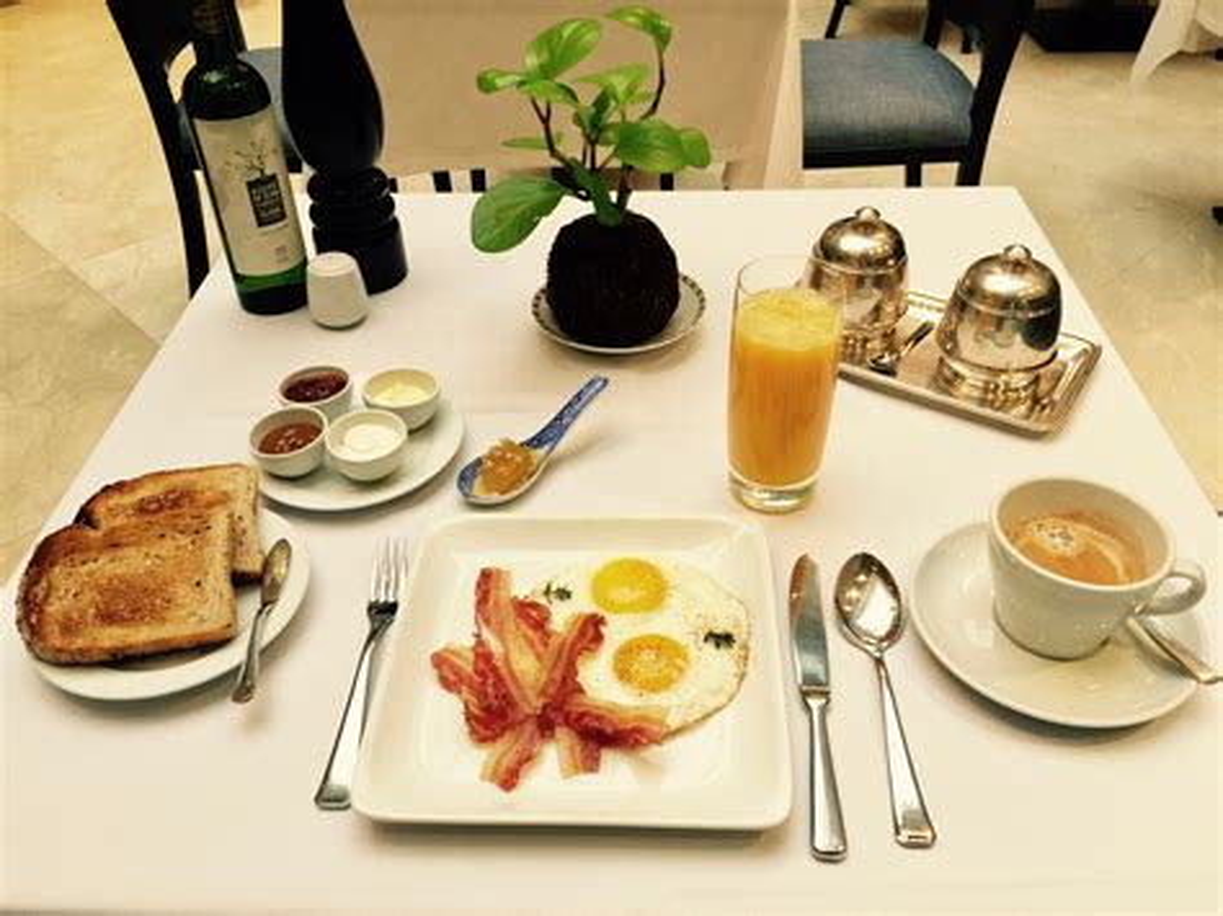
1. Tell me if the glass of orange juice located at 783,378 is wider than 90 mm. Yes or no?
No
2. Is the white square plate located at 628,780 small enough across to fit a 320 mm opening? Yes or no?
Yes
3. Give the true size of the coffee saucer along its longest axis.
Estimated 148 mm.
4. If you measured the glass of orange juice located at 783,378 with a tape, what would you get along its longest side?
Estimated 147 mm.
